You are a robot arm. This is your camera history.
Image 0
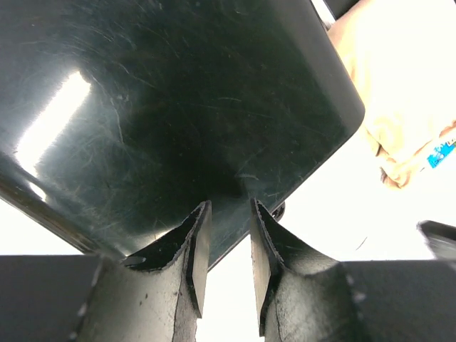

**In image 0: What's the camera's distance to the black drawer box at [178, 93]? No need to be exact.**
5 inches

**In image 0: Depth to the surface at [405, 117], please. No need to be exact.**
14 inches

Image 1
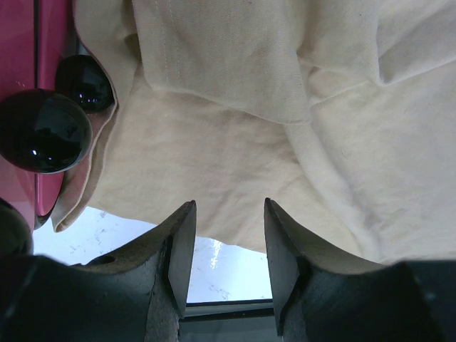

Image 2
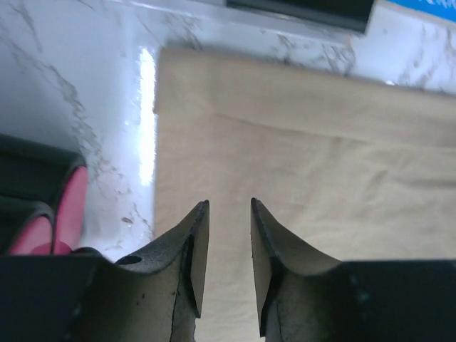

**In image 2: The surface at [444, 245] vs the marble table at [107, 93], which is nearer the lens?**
the marble table at [107, 93]

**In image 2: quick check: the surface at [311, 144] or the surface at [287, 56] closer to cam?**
the surface at [287, 56]

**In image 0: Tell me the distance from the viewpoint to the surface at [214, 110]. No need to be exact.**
5 inches

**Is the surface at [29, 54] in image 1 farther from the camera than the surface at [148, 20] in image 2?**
no

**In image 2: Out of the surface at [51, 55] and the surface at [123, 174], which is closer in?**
the surface at [51, 55]

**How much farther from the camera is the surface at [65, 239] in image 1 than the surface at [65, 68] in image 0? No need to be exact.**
5 inches

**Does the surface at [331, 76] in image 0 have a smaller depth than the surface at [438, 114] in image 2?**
yes

